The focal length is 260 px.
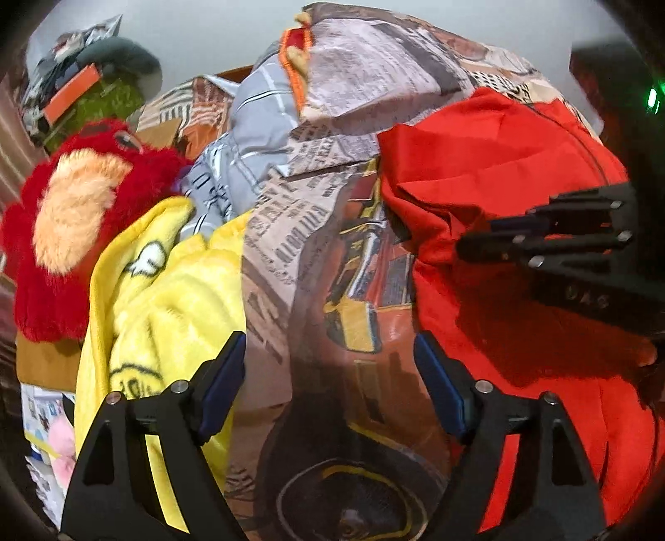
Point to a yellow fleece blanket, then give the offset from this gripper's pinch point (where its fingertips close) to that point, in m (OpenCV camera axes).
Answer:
(166, 300), offset (-0.101, -0.016, 0.001)

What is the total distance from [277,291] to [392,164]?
154 mm

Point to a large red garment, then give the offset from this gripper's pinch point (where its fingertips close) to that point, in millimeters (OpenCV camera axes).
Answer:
(499, 167), offset (160, -133, 64)

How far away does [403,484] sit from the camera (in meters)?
0.098

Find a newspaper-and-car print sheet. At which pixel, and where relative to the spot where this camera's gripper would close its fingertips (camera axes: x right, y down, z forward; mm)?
[291, 250], offset (-32, -50, 66)

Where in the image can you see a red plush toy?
(75,217)

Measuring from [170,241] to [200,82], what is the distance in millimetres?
571

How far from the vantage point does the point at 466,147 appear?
0.692 feet

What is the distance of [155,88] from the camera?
814 millimetres

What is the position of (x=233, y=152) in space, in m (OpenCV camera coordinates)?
(-0.106, -0.125, 0.239)

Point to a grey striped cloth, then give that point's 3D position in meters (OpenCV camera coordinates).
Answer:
[258,125], at (-0.081, -0.155, 0.238)

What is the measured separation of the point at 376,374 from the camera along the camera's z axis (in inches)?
6.15

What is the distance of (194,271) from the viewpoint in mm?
156

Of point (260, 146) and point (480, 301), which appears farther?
point (260, 146)

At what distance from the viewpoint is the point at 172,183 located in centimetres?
23.9

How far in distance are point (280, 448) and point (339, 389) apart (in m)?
0.064

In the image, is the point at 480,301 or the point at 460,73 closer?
the point at 480,301

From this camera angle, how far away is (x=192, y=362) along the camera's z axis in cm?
10.8

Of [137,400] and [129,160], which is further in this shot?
[129,160]

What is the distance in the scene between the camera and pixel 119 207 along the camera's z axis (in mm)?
191

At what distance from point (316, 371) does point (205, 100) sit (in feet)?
2.276

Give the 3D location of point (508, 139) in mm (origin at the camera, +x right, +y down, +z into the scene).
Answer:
(194, -144, 206)
